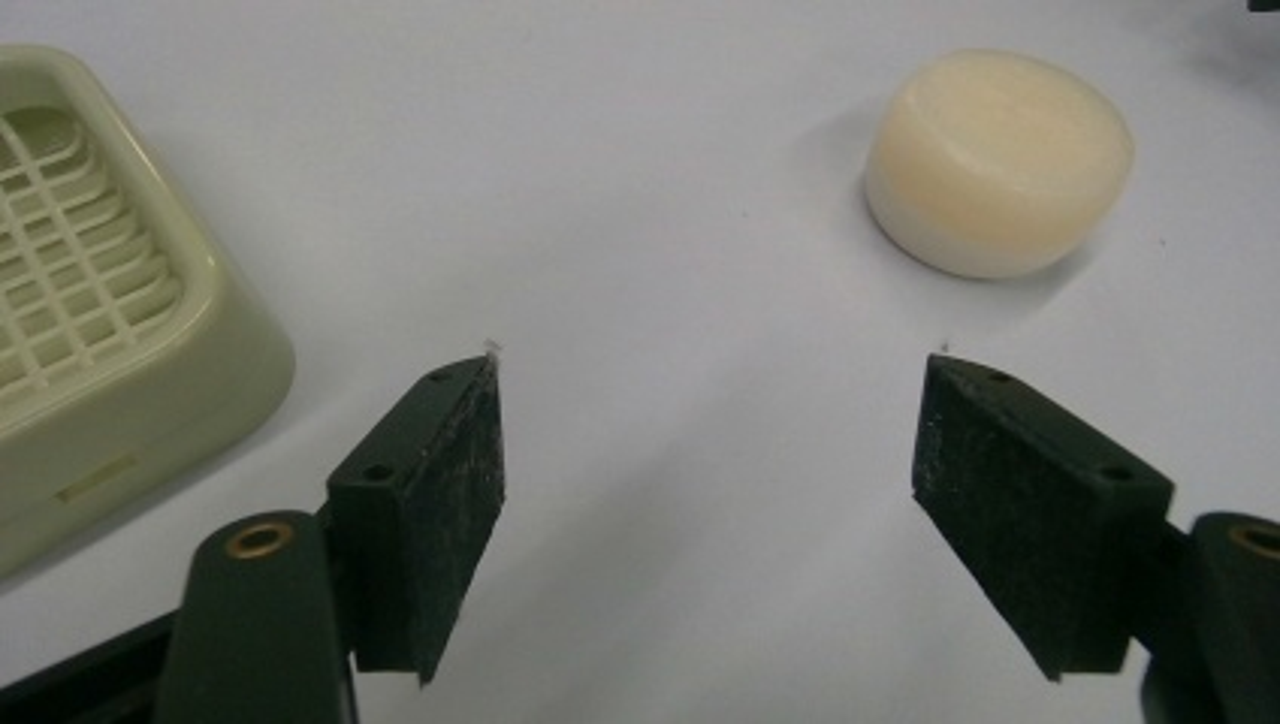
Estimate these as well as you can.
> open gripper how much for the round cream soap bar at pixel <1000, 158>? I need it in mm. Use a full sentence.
A gripper closing on the round cream soap bar at pixel <1000, 158> needs an opening of about 62 mm.
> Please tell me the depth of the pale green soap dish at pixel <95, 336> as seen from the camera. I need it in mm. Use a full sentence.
From where the picture was taken, the pale green soap dish at pixel <95, 336> is about 144 mm away.
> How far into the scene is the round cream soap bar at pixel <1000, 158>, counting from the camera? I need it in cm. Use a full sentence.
The distance from the camera to the round cream soap bar at pixel <1000, 158> is 16.6 cm.
